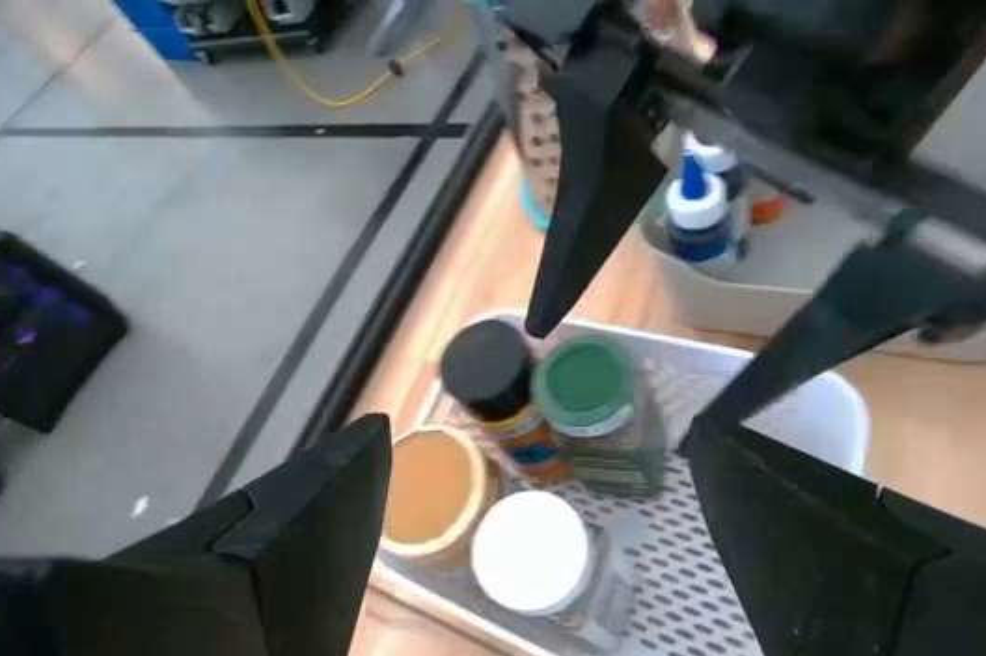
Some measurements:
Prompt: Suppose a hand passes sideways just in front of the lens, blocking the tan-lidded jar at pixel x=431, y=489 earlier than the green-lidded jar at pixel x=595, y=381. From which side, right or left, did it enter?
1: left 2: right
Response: 1: left

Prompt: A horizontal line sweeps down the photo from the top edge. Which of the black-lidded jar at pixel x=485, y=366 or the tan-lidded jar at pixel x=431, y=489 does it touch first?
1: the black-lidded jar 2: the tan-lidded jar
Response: 1: the black-lidded jar

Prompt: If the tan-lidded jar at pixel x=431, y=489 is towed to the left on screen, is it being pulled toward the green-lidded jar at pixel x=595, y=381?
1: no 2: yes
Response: 1: no

